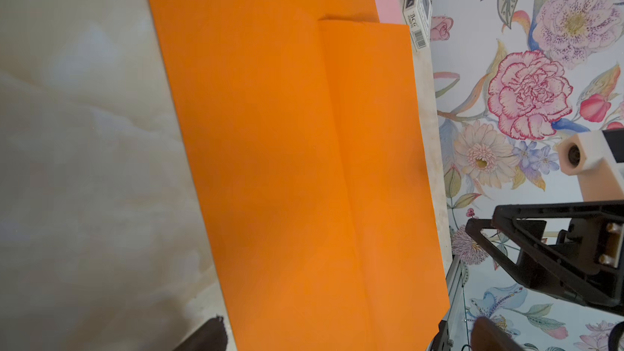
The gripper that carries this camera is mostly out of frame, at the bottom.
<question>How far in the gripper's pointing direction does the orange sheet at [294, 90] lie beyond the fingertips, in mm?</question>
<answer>98</answer>
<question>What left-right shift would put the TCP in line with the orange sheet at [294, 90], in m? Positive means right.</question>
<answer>-0.03</answer>
